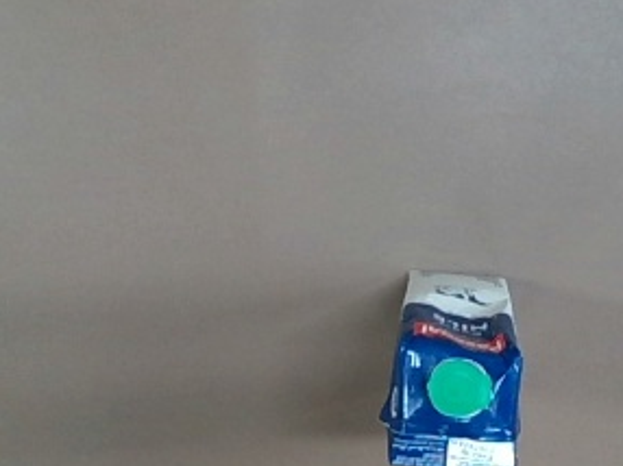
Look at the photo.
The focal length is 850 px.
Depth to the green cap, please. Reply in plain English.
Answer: Measured from the camera, the green cap is 18.0 in away.
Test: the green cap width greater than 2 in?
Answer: no
